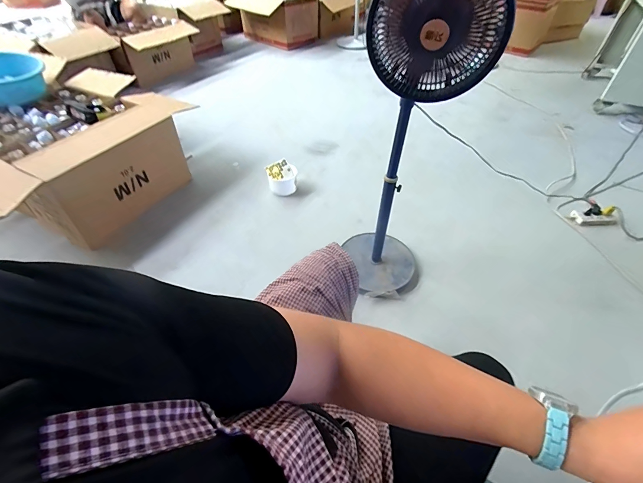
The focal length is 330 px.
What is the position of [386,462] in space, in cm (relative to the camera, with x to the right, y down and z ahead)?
(9.3, 31.6, 47.5)

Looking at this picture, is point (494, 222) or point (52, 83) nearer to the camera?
point (52, 83)

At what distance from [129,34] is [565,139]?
249.5cm

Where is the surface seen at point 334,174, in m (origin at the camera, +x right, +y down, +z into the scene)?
(0.075, -0.380, 1.877)

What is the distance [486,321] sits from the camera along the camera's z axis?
1634 mm

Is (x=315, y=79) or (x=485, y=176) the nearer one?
(x=485, y=176)

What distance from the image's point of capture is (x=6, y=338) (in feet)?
0.453

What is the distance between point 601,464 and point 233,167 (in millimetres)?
1787

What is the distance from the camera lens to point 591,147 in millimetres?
1978

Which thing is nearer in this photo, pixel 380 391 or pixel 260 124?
pixel 380 391

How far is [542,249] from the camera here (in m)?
1.540

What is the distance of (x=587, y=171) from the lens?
6.086 feet

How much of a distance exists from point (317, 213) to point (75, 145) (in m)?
1.022

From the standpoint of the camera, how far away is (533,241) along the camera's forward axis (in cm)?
157.2

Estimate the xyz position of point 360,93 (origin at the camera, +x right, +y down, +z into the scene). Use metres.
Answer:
(0.260, -0.990, 2.223)

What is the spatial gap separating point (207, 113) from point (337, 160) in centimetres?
84.3

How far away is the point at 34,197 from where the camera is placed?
2.878 feet

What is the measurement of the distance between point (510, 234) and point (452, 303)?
1.490 feet

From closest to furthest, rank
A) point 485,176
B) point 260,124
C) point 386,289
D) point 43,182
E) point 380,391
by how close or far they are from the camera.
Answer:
1. point 380,391
2. point 43,182
3. point 386,289
4. point 485,176
5. point 260,124

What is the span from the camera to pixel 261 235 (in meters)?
1.585

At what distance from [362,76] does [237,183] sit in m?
1.205

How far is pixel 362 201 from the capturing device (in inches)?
67.15

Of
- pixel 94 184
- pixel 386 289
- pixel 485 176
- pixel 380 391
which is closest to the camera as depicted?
pixel 380 391
